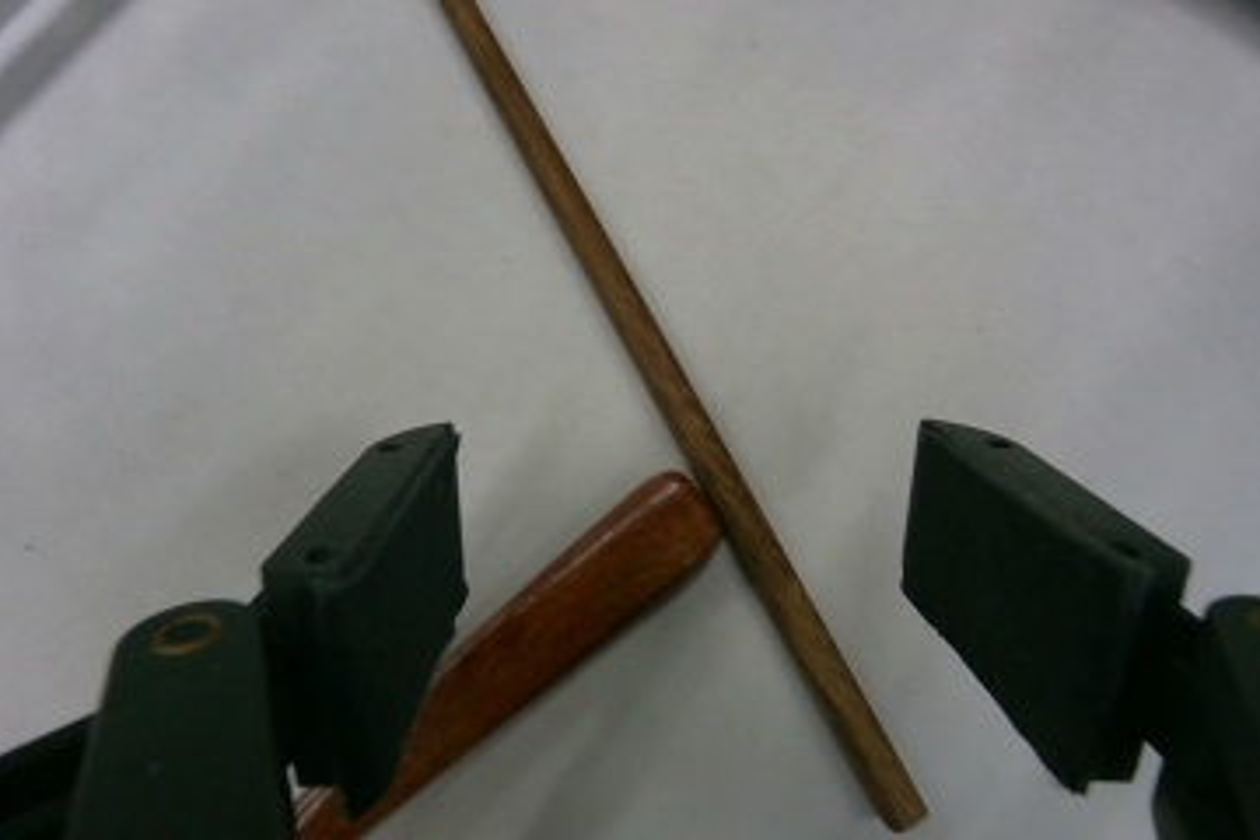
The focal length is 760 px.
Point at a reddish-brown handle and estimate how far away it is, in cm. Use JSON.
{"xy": [561, 614], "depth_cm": 11.9}
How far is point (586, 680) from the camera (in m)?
0.124
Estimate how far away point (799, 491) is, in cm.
13.1
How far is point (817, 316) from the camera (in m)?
0.136
